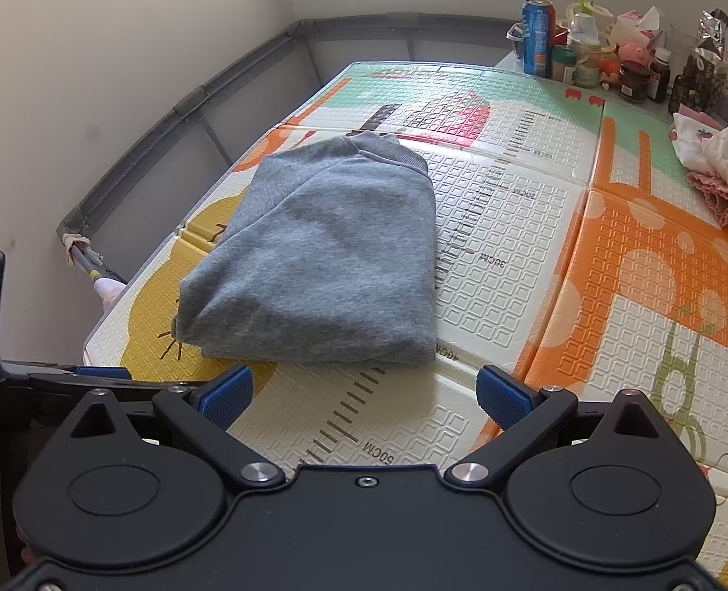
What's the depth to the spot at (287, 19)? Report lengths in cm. Depth: 141.8 centimetres.
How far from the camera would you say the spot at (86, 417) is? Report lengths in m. The camera is 0.068 metres from the spot at (86, 417).
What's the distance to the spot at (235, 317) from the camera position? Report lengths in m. Estimated at 0.334 metres.
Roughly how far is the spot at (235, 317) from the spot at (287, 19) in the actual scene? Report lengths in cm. Roughly 182.0 centimetres in a straight line.
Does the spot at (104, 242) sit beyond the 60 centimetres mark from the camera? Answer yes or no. yes
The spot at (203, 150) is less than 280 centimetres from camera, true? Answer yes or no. yes
